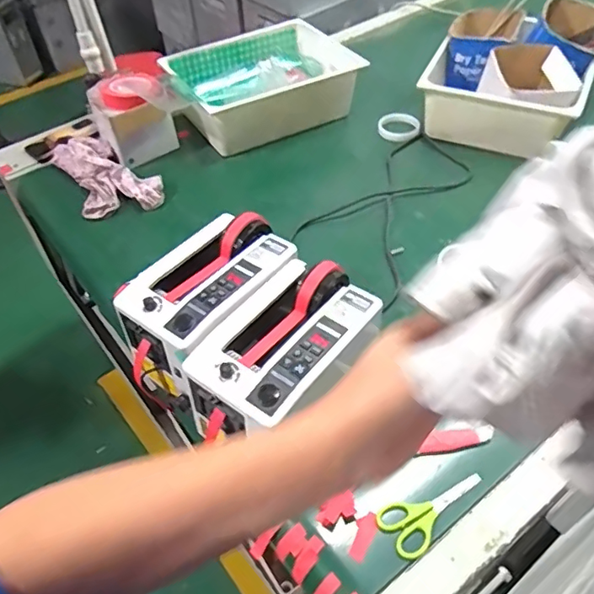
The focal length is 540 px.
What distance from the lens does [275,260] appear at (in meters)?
0.682

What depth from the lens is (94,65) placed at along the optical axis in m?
1.102

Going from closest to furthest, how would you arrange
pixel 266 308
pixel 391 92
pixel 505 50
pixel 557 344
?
pixel 557 344 → pixel 266 308 → pixel 505 50 → pixel 391 92

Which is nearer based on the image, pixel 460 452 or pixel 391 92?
pixel 460 452

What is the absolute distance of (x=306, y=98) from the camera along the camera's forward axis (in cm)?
110.9

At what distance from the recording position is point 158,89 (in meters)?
1.051

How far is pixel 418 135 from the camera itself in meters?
1.134

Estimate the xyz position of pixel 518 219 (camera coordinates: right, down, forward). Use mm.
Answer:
(112, -39, 281)

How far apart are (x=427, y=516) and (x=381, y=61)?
134.8cm

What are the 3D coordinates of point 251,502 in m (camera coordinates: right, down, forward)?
(-0.023, 0.101, 0.263)

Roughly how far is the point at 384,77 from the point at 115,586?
1.579 metres

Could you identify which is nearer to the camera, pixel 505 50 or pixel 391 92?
pixel 505 50

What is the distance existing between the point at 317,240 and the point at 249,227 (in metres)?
0.257

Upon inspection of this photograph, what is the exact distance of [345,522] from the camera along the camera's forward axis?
59.4cm

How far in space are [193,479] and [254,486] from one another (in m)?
0.031

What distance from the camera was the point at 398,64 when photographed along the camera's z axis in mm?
1602

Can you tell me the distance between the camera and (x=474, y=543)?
1.889 ft

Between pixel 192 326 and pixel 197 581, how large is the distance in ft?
3.420

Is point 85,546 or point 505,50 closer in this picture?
point 85,546

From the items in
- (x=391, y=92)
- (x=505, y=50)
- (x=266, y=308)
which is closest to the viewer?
(x=266, y=308)

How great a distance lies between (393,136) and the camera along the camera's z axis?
3.827 feet

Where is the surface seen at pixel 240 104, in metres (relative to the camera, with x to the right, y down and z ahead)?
(-0.111, -0.375, 1.055)
